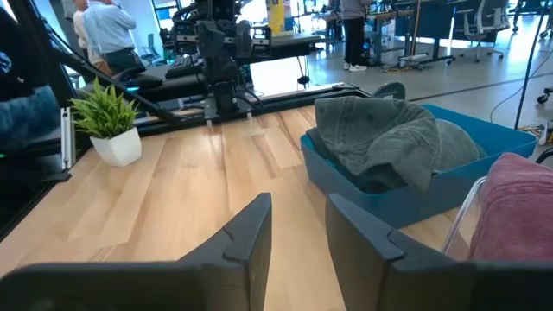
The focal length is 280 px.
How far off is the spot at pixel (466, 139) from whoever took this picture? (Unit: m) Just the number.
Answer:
0.379
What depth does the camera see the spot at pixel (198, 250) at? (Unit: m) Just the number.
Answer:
0.062
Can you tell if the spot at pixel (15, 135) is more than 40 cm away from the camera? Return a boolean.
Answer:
True
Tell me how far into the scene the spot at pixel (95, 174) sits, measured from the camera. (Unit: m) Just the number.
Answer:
0.558
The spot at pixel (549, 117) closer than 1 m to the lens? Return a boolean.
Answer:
False
